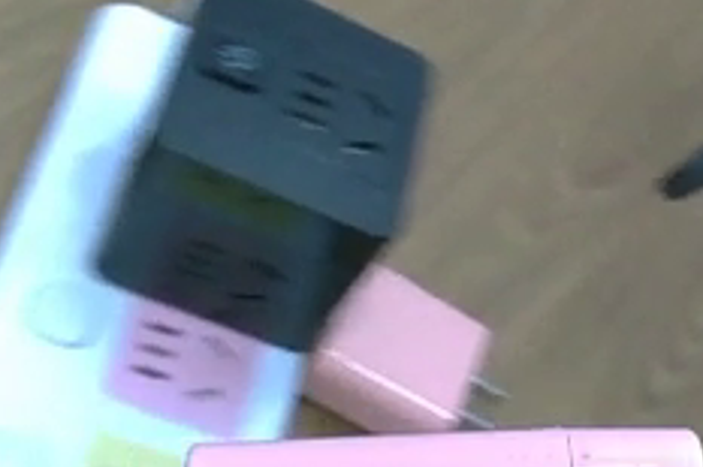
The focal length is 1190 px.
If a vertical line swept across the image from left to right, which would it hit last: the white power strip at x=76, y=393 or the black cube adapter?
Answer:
The black cube adapter
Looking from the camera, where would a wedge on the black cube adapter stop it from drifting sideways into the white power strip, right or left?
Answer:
Left
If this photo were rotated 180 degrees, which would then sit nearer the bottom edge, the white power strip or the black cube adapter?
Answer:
The black cube adapter
